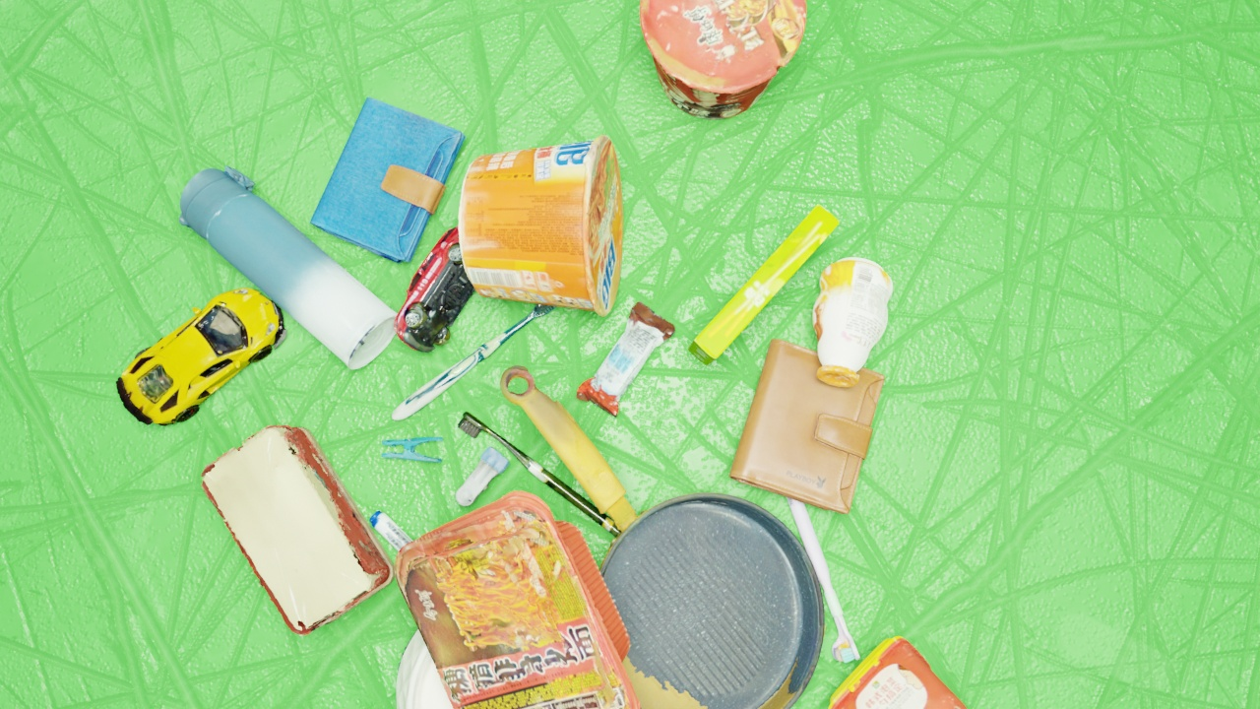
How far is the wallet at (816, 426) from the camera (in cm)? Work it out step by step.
Opposite edges: (814, 351), (770, 491)
Real size across the view ~ 12.8 cm
Apparent size = sqrt((814 - 770)**2 + (491 - 351)**2) = 147 px
Focal length ~ 900 px
Depth = focal length * real size / apparent size = 900 * 12.8 / 147 = 78.4 cm
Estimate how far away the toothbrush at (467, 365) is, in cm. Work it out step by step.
Opposite edges: (392, 419), (543, 305)
Real size across the view ~ 17.1 cm
Apparent size = sqrt((543 - 392)**2 + (419 - 305)**2) = 189 px
Depth = focal length * real size / apparent size = 900 * 17.1 / 189 = 81.4 cm
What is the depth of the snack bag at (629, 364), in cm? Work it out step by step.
Opposite edges: (655, 314), (595, 404)
Real size across the view ~ 9.7 cm
Apparent size = sqrt((655 - 595)**2 + (404 - 314)**2) = 108 px
Depth = focal length * real size / apparent size = 900 * 9.7 / 108 = 80.8 cm
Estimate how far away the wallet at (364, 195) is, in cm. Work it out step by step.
Opposite edges: (416, 115), (358, 245)
Real size across the view ~ 13.1 cm
Apparent size = sqrt((416 - 358)**2 + (245 - 115)**2) = 142 px
Depth = focal length * real size / apparent size = 900 * 13.1 / 142 = 83.0 cm
